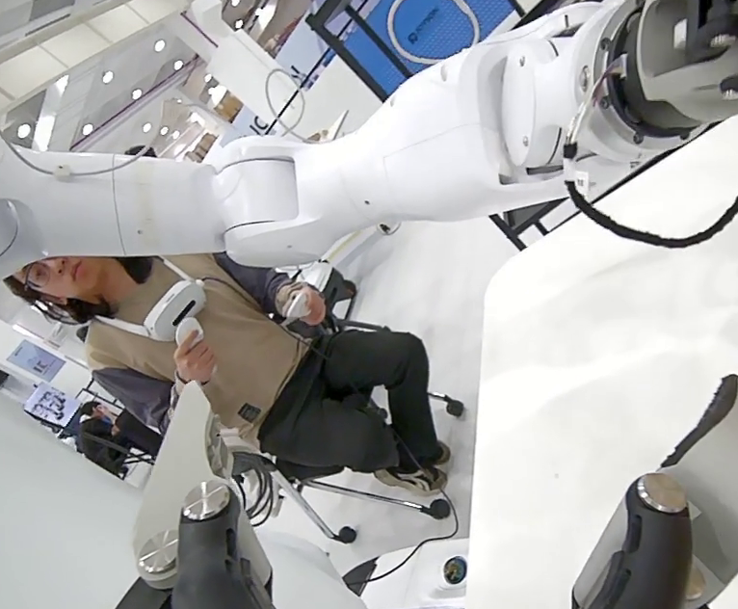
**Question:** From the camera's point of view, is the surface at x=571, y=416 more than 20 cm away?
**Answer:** yes

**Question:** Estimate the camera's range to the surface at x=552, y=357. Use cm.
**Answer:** The surface at x=552, y=357 sits about 43.2 cm away.

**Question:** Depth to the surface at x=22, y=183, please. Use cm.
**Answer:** It's about 42.4 cm away.

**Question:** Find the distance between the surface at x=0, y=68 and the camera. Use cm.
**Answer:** Close to 419.9 cm.

